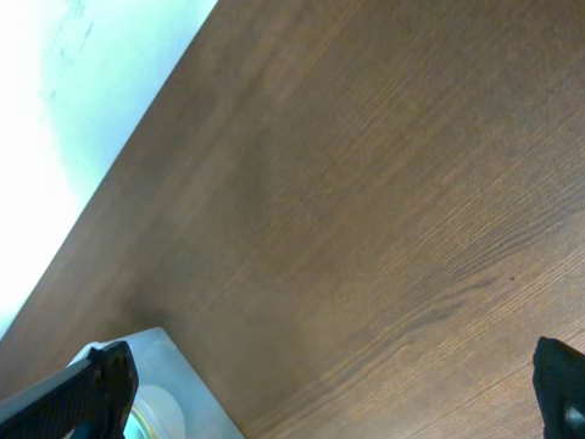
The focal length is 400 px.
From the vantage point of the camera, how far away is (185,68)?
49.2 centimetres

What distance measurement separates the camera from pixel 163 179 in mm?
523

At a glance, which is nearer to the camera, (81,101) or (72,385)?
(72,385)

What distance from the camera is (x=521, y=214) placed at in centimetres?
32.4

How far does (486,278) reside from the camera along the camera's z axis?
34.1cm

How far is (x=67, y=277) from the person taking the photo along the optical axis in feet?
2.087

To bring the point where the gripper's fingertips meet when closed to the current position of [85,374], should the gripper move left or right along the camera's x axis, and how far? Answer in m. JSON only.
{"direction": "left", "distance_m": 0.048}

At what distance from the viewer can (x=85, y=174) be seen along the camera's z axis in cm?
55.9

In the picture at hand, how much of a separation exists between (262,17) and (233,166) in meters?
0.166

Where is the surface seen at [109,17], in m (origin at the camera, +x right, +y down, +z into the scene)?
(-0.181, -0.200, 0.404)

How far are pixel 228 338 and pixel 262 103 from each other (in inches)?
11.10

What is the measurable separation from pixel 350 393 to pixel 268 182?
0.802 feet

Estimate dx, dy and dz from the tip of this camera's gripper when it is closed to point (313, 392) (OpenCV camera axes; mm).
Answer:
(17, 157, 344)

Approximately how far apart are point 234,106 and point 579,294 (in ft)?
1.282

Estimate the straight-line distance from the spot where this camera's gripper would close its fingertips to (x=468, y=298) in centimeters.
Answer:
30.1

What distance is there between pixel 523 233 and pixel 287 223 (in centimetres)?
23.4

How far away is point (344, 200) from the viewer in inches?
15.87

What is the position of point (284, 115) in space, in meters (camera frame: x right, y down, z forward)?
(-0.008, -0.113, 0.430)

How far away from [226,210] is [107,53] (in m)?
0.208

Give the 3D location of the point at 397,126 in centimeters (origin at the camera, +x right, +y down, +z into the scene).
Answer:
(10.1, -8.9, 37.1)

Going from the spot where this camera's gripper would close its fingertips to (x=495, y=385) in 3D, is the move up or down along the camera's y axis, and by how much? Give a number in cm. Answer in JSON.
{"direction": "down", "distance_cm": 11.7}

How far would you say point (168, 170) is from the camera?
1.700 ft

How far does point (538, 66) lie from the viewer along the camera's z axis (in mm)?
309

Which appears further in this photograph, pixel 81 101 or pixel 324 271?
pixel 81 101

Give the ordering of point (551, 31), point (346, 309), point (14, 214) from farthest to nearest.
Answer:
point (14, 214) → point (346, 309) → point (551, 31)

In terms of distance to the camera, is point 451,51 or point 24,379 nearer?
point 451,51

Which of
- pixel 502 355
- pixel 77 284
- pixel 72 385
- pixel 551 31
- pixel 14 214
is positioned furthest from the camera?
pixel 77 284
